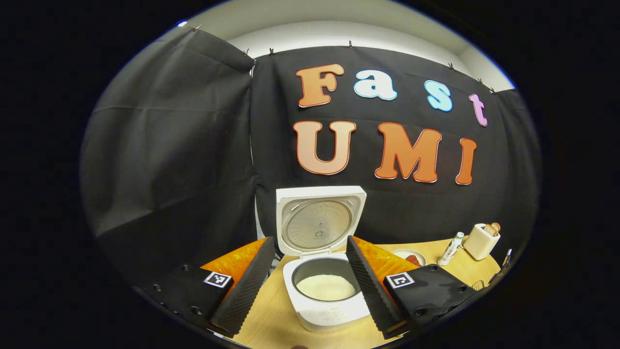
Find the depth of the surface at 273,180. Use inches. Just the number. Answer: 35.5
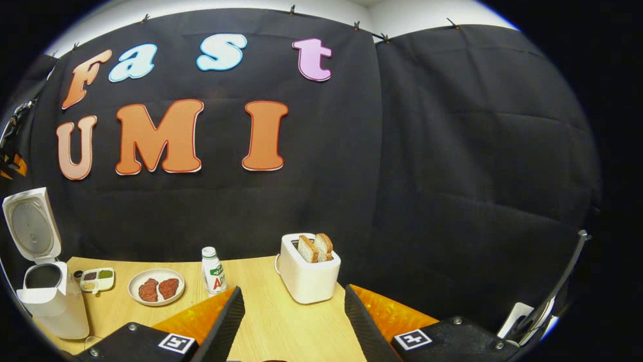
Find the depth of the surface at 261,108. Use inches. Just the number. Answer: 27.9
